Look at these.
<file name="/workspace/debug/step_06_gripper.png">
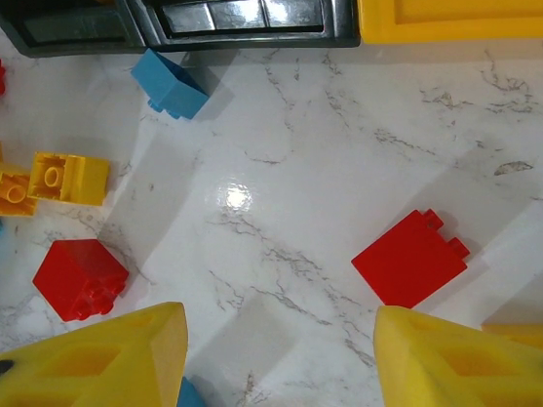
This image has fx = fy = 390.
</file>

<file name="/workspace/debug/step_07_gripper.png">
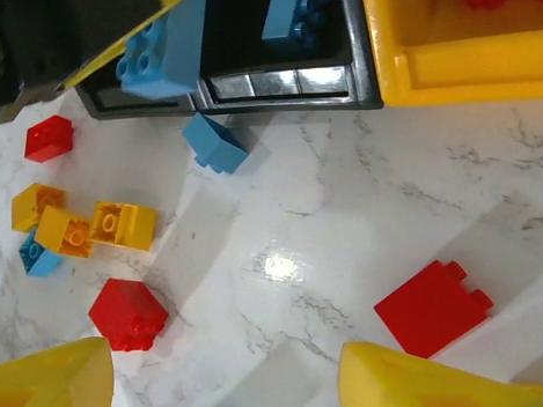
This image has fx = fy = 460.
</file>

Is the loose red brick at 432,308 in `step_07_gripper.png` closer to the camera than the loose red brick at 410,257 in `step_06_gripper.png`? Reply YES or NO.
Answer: NO.
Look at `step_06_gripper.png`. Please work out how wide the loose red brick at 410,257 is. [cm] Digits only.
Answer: 3.8
